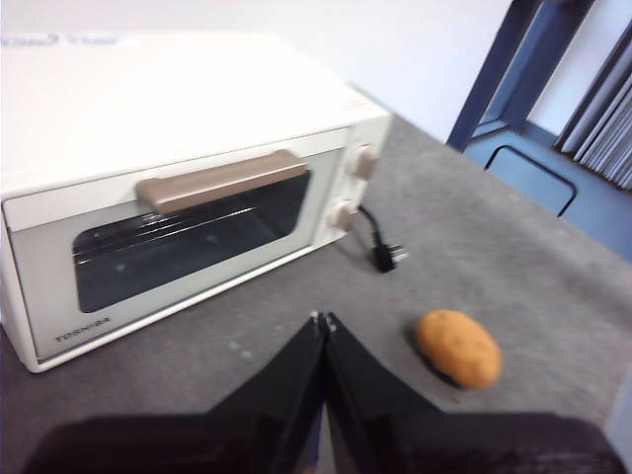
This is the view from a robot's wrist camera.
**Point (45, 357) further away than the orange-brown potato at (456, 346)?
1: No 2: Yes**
1

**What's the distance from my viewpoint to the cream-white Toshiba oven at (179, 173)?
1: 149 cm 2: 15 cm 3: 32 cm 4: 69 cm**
3

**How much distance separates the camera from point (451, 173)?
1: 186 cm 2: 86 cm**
2

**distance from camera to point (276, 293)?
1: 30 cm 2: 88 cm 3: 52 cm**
3

